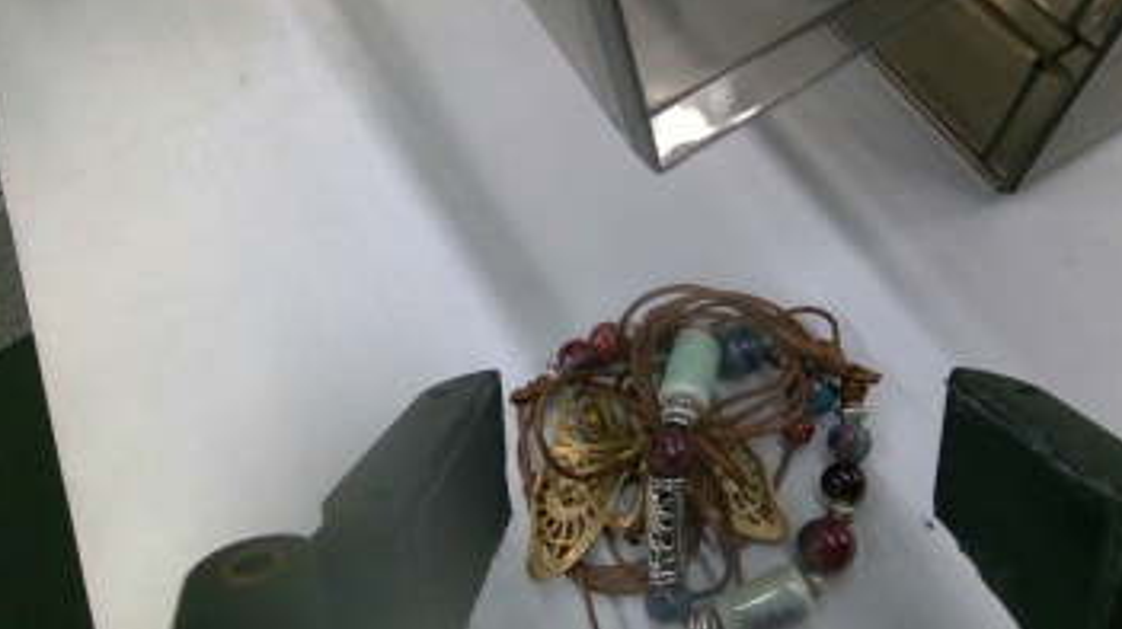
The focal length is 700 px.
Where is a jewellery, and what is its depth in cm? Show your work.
Position in the image: (692, 381)
Edge pixels: (592, 331), (808, 609)
Apparent size = √((808 - 592)² + (609 - 331)²) = 352 px
Physical size ≈ 6.5 cm
Distance = focal length × physical size / apparent size = 700 × 6.5 / 352 = 12.9 cm
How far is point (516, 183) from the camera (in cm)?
16.1
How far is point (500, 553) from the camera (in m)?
0.132
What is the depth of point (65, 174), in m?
0.176
